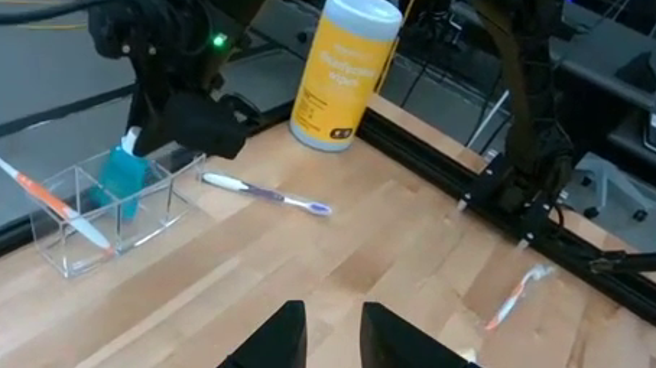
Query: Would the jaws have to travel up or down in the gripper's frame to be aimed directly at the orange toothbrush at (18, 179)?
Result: down
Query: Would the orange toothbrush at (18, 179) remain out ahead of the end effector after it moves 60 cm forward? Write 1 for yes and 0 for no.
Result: 0
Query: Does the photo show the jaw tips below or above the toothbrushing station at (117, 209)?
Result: below
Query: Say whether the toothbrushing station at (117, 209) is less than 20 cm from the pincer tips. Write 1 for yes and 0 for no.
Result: 0
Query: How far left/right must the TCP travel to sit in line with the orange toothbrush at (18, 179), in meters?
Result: 0.248 left
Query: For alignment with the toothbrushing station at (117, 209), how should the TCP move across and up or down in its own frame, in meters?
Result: 0.183 left and 0.077 down
